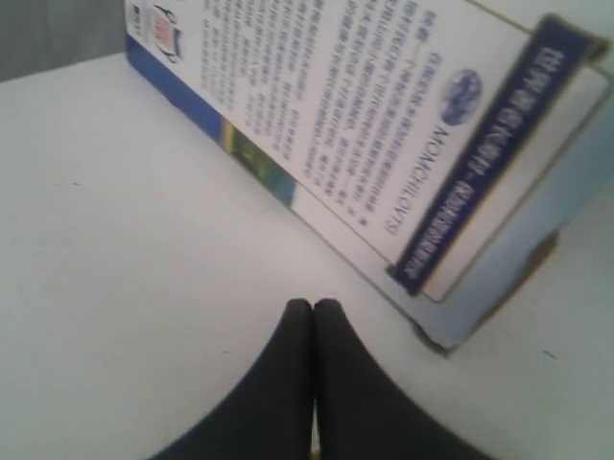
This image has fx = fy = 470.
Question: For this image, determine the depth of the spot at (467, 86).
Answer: Its depth is about 11 centimetres.

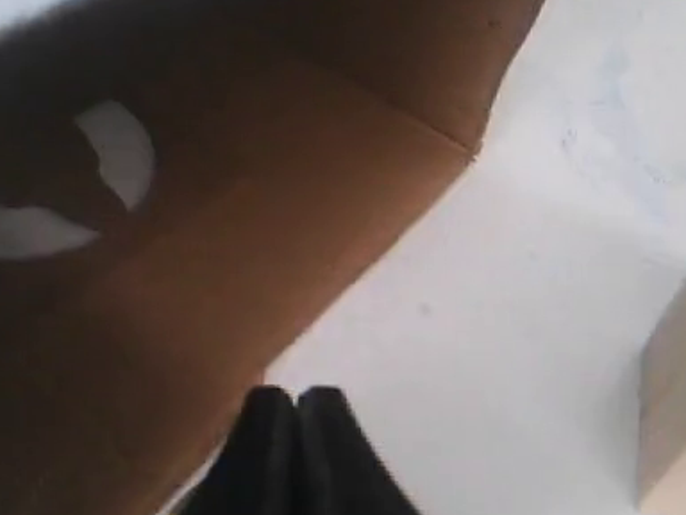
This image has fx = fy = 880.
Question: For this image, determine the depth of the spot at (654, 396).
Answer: Its depth is about 24 centimetres.

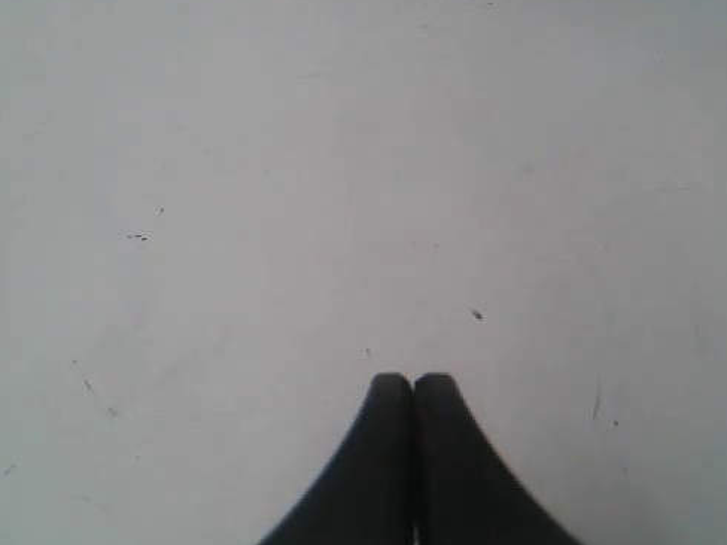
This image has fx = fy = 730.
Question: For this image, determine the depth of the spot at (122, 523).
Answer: Its depth is about 23 centimetres.

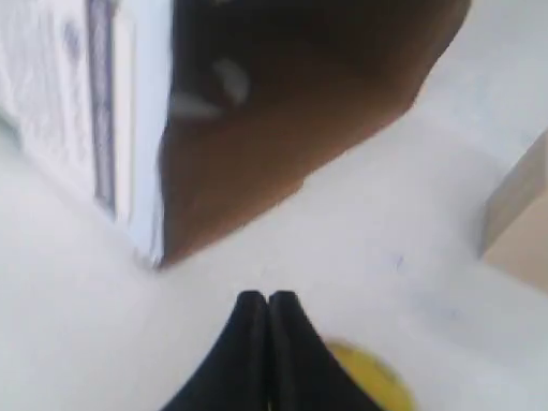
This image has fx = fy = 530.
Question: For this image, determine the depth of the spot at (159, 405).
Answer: Its depth is about 18 centimetres.

